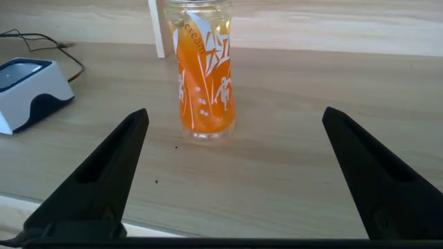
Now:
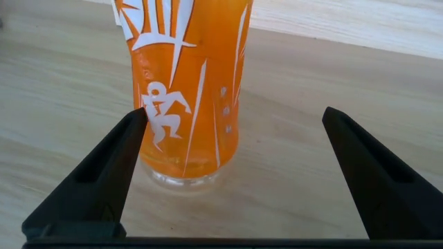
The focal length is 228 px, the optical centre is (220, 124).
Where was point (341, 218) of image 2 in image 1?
[321, 141]
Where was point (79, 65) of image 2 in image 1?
[148, 85]
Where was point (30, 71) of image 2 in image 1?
[120, 91]
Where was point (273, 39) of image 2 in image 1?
[271, 54]
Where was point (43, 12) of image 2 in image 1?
[104, 54]
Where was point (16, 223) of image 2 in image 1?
[159, 156]
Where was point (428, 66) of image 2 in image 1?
[384, 60]
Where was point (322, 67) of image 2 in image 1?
[308, 69]
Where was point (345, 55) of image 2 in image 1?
[324, 59]
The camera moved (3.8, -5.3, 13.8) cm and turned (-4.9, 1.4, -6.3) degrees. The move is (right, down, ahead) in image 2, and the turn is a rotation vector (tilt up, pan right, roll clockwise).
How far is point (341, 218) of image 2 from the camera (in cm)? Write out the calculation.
Match in image 1: (321, 141)
Lens distortion: small
With the camera's turn undone = (321, 141) rotated by (4.9, -1.4, 6.3) degrees = (313, 132)
Disparity in y = 132 − 218 = -86 px
Pixels from centre = 132 − 124 = 8 px
Depth = (focal length × move down − pixels from centre × move ahead) ÷ disparity = (228 × (-5.3) − 8 × 13.8) ÷ (-86) = (-1208.4 − 110.4) ÷ (-86) = -1318.8 ÷ (-86) = 15.3 cm
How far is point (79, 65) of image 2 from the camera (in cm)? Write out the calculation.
Match in image 1: (148, 85)
Lens distortion: small
With the camera's turn undone = (148, 85) rotated by (4.9, -1.4, 6.3) degrees = (146, 56)
Disparity in x = 146 − 79 = 67 px
Pixels from centre = 146 − 220 = -74 px
Depth = (focal length × move right − pixels from centre × move ahead) ÷ disparity = (228 × 3.8 − (-74) × 13.8) ÷ 67 = (866.4 − (-1021.2)) ÷ 67 = 1887.6 ÷ 67 = 28.2 cm
